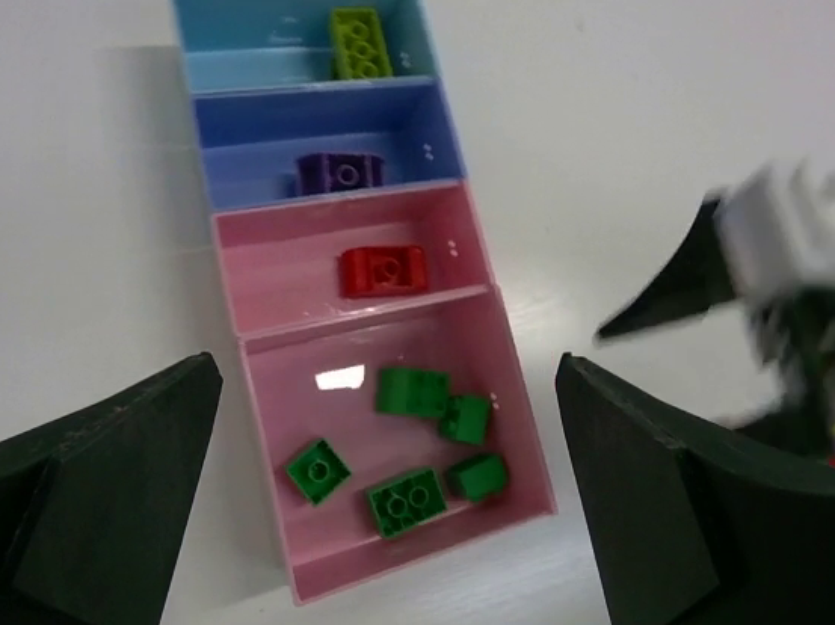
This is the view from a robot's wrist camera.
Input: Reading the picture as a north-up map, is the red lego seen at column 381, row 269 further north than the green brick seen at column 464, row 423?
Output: yes
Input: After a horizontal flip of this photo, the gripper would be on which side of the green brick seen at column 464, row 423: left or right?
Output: right
